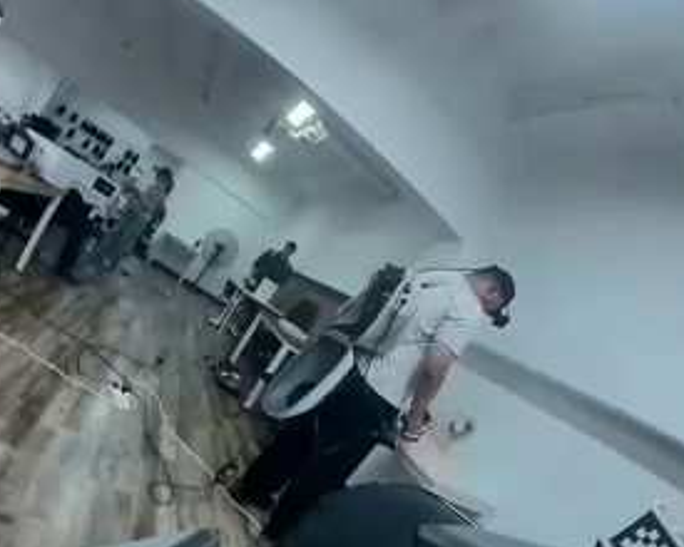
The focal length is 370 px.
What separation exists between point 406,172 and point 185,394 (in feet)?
7.740

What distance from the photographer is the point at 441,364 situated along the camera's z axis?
155.0cm

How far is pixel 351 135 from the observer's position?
104.54 inches

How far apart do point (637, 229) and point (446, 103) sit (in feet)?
5.314

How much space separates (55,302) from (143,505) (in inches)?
83.35

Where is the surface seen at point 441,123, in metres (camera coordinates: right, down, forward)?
(0.753, -1.158, 2.830)

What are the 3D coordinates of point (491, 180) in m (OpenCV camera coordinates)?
(1.229, -0.798, 3.068)

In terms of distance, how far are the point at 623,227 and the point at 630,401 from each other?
3.696 feet

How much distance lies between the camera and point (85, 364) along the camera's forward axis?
2.025 meters

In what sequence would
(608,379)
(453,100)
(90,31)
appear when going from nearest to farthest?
(608,379), (453,100), (90,31)

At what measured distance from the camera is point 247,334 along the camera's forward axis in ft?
13.878

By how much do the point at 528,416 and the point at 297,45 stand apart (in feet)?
8.770

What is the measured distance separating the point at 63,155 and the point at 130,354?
5.250 ft

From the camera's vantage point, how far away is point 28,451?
3.495 ft

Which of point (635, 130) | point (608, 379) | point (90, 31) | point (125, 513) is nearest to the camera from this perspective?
point (125, 513)

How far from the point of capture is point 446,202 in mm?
2902

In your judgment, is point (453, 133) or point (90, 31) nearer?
point (453, 133)

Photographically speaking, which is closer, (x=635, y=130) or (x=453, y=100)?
(x=635, y=130)

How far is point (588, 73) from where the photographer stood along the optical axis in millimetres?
2272

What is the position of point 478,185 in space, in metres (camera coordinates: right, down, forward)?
(1.103, -0.737, 3.020)

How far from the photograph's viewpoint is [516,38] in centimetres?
248.7

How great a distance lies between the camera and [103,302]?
3.367 m

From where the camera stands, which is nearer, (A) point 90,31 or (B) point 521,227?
(B) point 521,227
